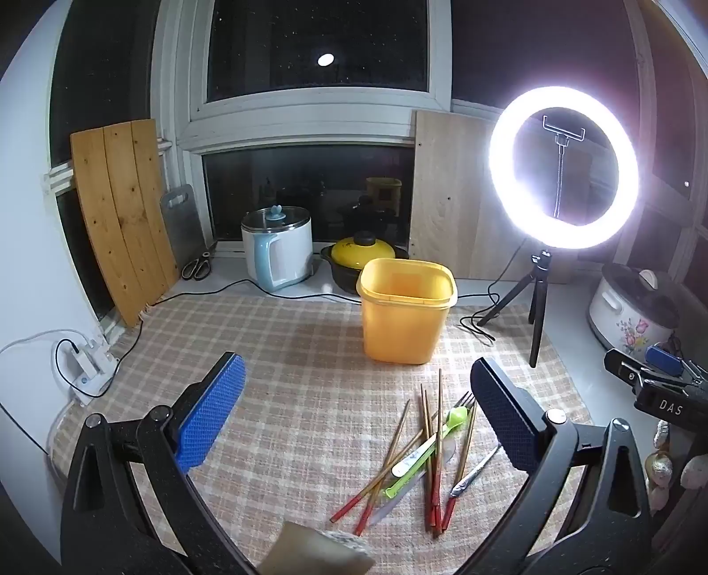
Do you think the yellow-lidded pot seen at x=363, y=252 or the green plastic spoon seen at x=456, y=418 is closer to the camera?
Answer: the green plastic spoon
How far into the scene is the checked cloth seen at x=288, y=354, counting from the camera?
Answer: 0.448 metres
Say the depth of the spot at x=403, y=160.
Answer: 0.663 metres
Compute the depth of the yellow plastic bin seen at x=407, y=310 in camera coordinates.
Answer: 0.366 metres
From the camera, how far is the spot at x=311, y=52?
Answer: 0.493 metres
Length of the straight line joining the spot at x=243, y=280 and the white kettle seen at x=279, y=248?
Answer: 0.160 metres
